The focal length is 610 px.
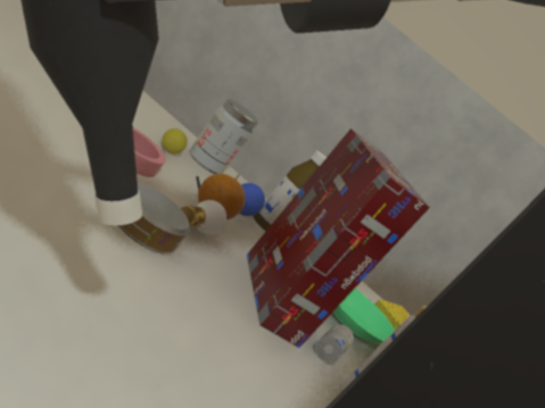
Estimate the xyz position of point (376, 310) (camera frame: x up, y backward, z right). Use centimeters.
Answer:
(-16.5, -93.6, 15.9)

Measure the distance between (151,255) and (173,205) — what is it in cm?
7.9

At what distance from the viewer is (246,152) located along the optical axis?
1.355m

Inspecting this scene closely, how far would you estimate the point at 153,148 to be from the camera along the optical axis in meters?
0.873

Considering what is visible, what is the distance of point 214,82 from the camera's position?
135.6cm

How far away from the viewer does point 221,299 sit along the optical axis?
26.48 inches

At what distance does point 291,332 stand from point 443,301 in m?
0.424

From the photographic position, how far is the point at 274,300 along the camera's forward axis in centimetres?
68.5

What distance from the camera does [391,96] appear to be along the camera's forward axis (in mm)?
1264

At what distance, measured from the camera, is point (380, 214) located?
64.4cm

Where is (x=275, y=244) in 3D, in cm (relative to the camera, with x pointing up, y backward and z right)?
(-5.2, -77.0, 0.4)

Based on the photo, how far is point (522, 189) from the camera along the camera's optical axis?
4.001ft

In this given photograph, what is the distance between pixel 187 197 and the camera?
0.866 m

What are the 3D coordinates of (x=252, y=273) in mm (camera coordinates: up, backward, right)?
(-89, -782, -26)
